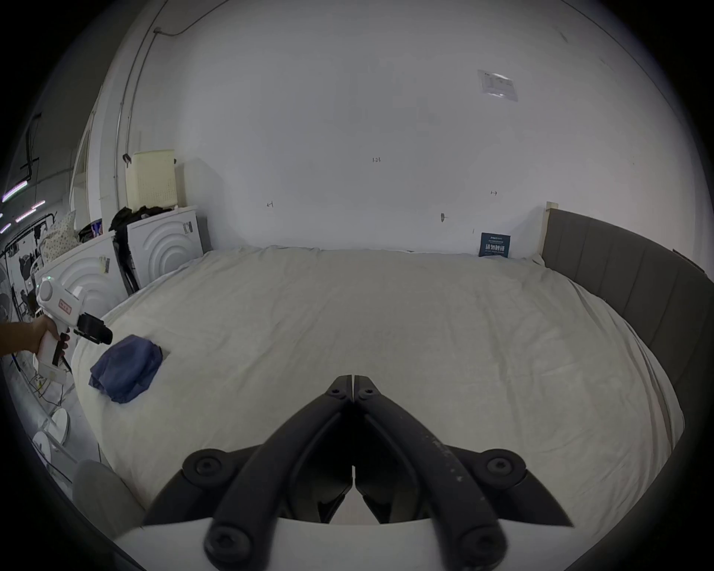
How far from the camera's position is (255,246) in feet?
4.22

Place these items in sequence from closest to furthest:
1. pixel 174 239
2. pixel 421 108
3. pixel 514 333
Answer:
pixel 514 333 < pixel 421 108 < pixel 174 239

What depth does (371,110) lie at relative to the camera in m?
0.82

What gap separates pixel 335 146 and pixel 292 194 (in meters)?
0.36

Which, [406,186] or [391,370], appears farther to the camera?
[406,186]

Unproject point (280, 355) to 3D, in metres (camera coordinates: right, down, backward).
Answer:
(-0.150, 0.136, -0.380)

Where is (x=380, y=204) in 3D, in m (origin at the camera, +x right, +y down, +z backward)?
(0.117, -0.421, -1.029)

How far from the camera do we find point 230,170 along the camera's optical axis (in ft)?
3.58

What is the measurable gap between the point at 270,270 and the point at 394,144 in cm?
83.6

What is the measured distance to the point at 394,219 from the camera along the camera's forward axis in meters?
1.05

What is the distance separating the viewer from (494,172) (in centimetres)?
82.5

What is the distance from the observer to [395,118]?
2.687ft

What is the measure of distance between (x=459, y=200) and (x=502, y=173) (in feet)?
0.96

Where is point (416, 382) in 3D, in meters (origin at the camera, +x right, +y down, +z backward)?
(0.099, 0.160, -0.320)

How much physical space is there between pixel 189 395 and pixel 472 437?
0.47 m

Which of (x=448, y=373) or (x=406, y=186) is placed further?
(x=406, y=186)

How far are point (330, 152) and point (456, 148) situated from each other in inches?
25.20

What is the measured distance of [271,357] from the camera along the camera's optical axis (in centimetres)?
37.5

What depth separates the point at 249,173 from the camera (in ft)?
3.55

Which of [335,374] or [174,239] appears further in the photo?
[174,239]

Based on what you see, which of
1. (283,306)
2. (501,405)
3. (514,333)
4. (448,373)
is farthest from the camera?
(283,306)

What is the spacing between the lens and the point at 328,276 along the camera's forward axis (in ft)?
2.39

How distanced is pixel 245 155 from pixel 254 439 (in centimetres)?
141.8
